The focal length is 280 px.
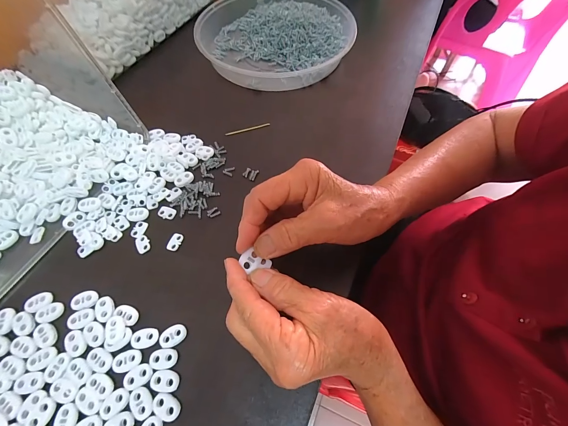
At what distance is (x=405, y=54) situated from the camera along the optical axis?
0.434 m

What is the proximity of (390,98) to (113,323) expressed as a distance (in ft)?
1.359

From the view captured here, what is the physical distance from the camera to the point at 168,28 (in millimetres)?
457

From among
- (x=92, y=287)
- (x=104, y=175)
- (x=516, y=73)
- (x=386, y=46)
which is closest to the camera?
(x=92, y=287)

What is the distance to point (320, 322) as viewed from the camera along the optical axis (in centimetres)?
17.0

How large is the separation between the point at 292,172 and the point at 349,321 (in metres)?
0.109

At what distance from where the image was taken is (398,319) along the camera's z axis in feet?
1.011

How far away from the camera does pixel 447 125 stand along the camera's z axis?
688 mm

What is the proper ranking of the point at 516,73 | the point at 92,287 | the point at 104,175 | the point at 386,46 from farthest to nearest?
1. the point at 516,73
2. the point at 386,46
3. the point at 104,175
4. the point at 92,287

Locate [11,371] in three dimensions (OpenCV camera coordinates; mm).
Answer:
(-224, 130, 227)

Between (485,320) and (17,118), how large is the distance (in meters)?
0.509

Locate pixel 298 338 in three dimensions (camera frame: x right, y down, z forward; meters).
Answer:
(0.009, 0.075, 0.164)

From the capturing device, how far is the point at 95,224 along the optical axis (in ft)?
0.953

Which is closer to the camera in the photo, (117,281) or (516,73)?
(117,281)

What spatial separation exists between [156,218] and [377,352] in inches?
9.67

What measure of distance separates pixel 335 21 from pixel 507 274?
0.425m

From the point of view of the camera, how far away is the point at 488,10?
35.81 inches

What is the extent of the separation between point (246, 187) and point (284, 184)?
4.87 inches

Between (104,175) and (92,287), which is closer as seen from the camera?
(92,287)

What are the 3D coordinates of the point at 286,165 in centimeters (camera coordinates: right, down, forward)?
(0.3, -5.7, 32.9)

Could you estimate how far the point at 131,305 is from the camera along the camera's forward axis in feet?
0.828

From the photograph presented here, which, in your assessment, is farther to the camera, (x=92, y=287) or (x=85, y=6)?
(x=85, y=6)

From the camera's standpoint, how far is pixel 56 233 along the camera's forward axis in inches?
11.40
